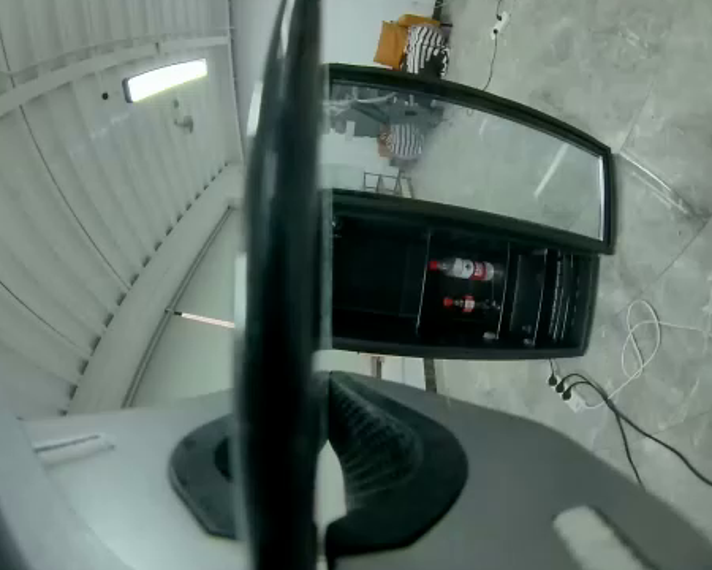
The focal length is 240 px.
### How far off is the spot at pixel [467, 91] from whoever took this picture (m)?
0.484 metres

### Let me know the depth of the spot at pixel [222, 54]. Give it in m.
2.032 metres

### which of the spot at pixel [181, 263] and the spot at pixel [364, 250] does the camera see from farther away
the spot at pixel [181, 263]

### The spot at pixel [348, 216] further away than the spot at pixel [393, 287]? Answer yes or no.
no

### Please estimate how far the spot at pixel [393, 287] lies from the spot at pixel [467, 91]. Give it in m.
0.669 metres

